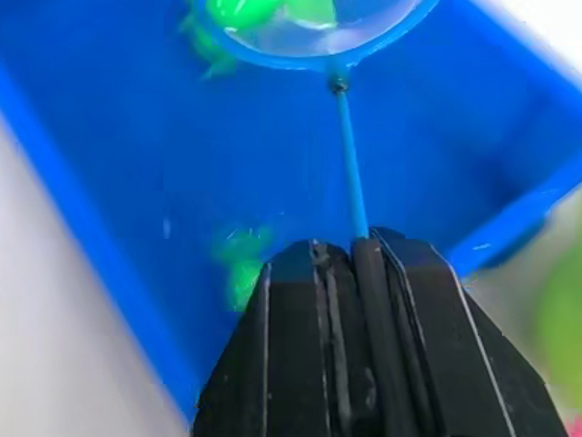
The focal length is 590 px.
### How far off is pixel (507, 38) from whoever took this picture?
~232 millimeters

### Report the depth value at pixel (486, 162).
~265 millimeters

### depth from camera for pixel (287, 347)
~63 millimeters

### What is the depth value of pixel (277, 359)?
~62 millimeters

